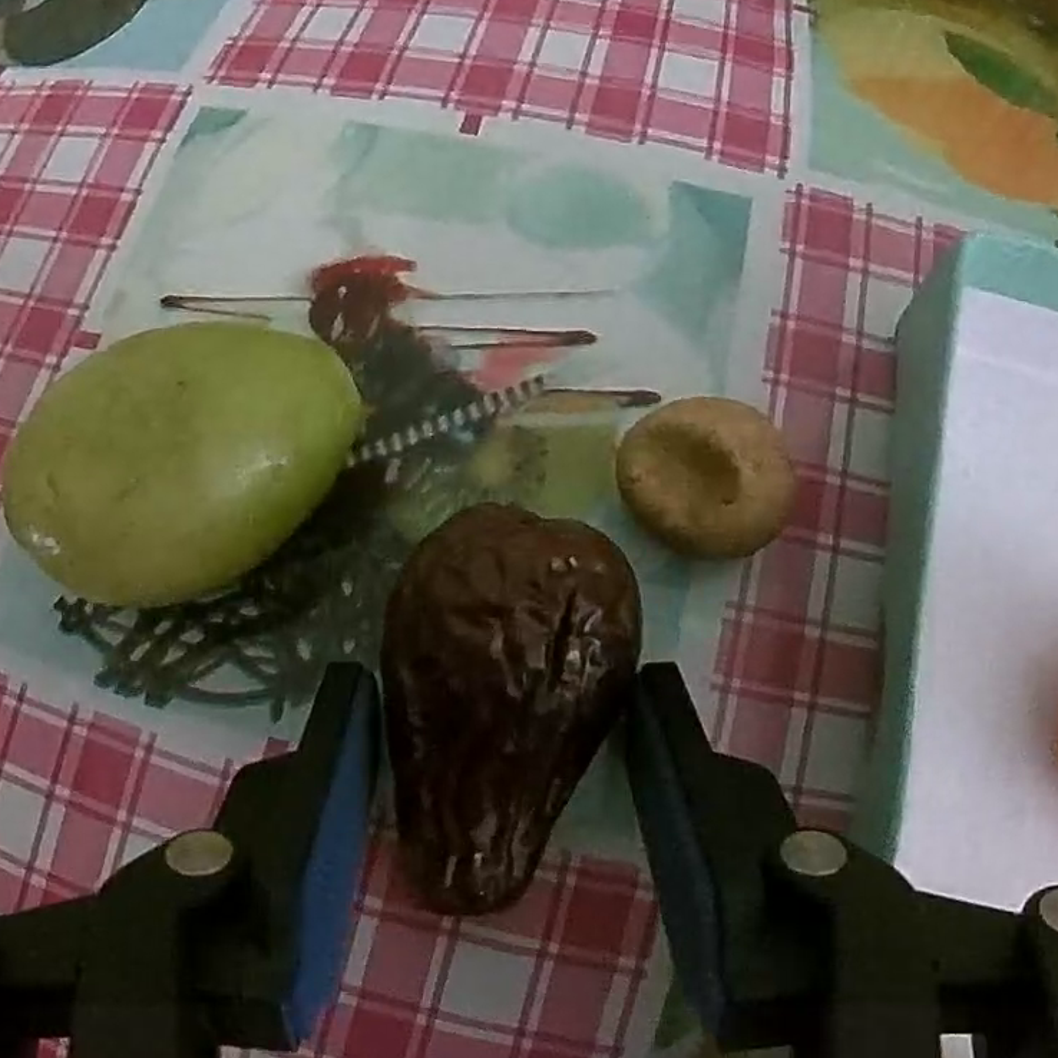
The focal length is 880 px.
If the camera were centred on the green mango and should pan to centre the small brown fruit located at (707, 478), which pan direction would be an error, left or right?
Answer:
left
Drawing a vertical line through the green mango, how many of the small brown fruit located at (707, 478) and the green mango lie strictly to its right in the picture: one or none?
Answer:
one
